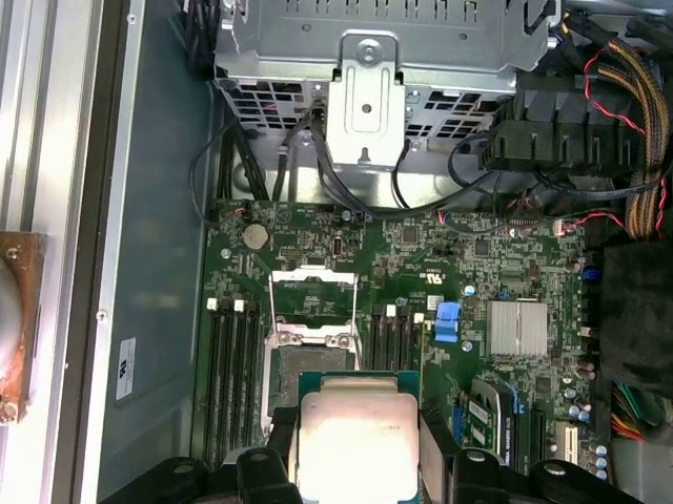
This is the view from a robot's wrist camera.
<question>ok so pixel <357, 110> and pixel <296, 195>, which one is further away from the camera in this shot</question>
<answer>pixel <296, 195></answer>
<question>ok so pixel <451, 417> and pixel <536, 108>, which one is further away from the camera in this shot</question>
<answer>pixel <451, 417></answer>
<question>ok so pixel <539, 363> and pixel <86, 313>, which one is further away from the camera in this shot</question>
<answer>pixel <539, 363></answer>
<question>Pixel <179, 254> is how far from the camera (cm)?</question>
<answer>about 28.4 cm</answer>
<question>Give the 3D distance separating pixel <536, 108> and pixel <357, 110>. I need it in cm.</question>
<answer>about 11.5 cm</answer>
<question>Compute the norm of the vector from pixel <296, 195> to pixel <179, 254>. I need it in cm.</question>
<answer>about 11.2 cm</answer>
